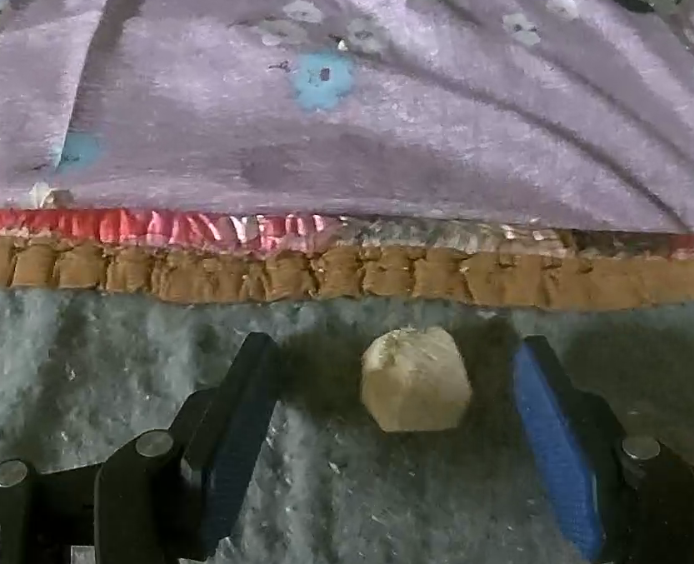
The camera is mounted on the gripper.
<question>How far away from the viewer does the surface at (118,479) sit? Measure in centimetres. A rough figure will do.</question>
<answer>7 centimeters</answer>
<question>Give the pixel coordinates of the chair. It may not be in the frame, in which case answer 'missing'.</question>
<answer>missing</answer>
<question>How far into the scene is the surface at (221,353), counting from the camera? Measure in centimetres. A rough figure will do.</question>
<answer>13 centimeters</answer>
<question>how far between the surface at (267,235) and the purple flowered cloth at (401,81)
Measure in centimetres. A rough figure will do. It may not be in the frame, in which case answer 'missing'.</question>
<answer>7 centimeters</answer>
